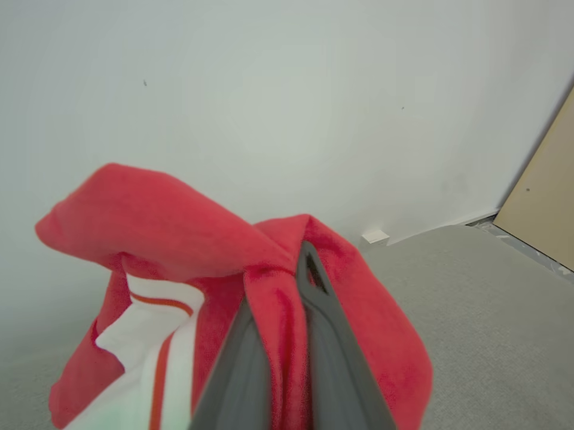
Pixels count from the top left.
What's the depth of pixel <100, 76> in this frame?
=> 14.6 inches.
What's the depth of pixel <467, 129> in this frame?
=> 30.2 inches.
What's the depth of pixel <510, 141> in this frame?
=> 35.1 inches.
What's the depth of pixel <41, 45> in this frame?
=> 12.9 inches.
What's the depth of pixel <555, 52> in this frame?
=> 29.7 inches.
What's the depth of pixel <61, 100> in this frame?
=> 14.4 inches.
